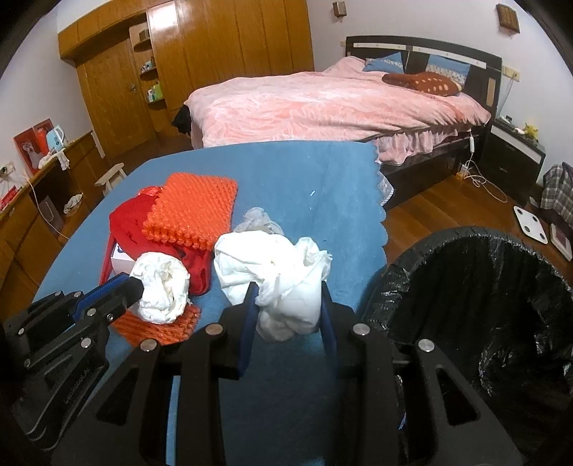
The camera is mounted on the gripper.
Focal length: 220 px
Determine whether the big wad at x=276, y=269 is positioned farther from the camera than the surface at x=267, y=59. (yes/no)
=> No
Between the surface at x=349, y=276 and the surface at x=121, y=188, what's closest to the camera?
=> It's the surface at x=349, y=276.
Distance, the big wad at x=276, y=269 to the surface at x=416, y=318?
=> The distance is about 16.3 centimetres.
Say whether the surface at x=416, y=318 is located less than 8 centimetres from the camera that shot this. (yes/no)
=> No
